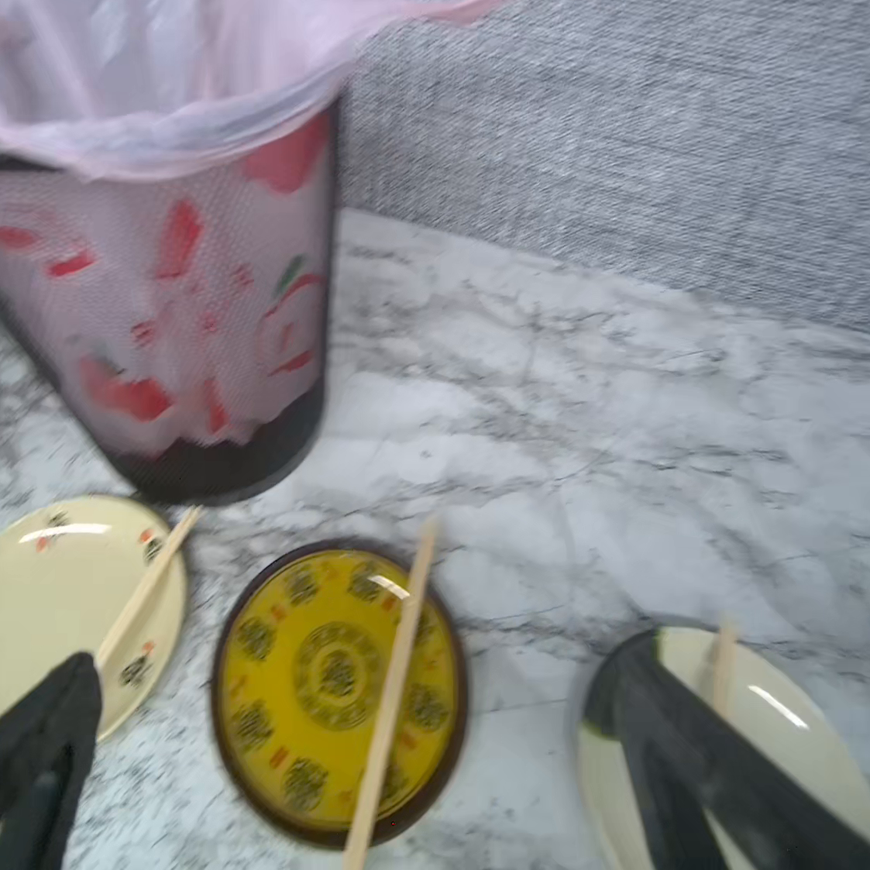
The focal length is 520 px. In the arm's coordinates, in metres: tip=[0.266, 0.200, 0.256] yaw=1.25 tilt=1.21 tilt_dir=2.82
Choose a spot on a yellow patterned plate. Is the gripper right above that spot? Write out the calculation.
Yellow patterned plate: pixel (279, 665)
Going straight down, the gripper lands at: (355, 824)
Error right in the image ≈ -0.049 m
Error up in the image ≈ 0.074 m
Image right, in the arm's axes = (cos(yaw), sin(yaw)) = (cos(1.25), sin(1.25)) = (0.315, 0.949)
Image up, in the arm's axes = (-sin(yaw), cos(yaw)) = (-0.949, 0.315)
Move = error right · image right + error up · image up = -0.049 · (0.315, 0.949) + 0.074 · (-0.949, 0.315) = (-0.086, -0.023) m
Target = tip + move = (0.266, 0.200) + (-0.086, -0.023) = (0.180, 0.177) m
Distance to move = √((-0.086)² + (-0.023)²) = 0.089 m
Lined up (within 0.02 m)? 0.089 ≥ 0.02, so no
